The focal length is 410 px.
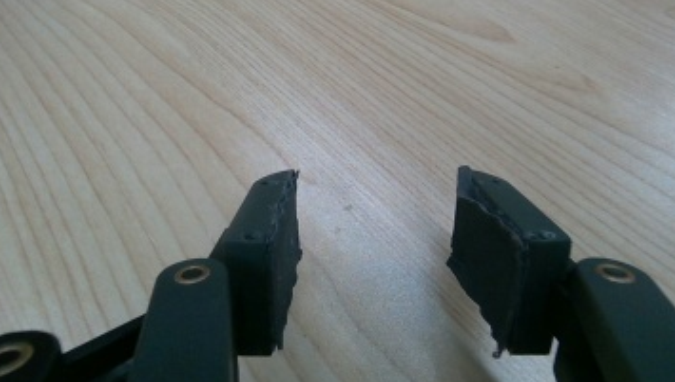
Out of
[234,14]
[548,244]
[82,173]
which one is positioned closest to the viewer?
[548,244]

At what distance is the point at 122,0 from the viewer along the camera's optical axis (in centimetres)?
18.2

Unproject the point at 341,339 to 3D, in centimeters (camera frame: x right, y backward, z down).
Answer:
(0.1, -10.8, 3.8)

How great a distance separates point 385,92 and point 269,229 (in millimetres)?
91

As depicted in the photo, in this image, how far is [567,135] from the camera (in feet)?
0.43

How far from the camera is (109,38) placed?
171mm

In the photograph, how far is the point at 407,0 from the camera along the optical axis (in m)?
0.17

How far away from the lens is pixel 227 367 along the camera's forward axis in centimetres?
5.0

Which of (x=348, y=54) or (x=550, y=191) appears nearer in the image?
(x=550, y=191)

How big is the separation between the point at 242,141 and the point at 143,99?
0.04 metres

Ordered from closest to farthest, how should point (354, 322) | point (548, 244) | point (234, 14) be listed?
point (548, 244) → point (354, 322) → point (234, 14)

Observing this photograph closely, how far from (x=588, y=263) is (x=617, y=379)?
0.78 inches

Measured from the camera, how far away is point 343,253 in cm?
11.9

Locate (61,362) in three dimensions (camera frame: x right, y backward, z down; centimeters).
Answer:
(-3.7, -5.6, 2.3)

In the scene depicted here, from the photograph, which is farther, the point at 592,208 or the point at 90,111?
the point at 90,111

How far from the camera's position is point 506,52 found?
0.15m

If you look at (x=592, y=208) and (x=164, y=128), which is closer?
(x=592, y=208)

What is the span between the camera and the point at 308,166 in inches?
5.26

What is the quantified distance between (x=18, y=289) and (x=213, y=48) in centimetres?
10.5

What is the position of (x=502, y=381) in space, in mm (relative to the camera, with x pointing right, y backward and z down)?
(40, -100, 46)

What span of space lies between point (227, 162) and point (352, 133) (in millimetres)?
43

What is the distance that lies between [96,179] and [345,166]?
83 millimetres

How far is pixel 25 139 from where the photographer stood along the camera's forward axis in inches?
5.82
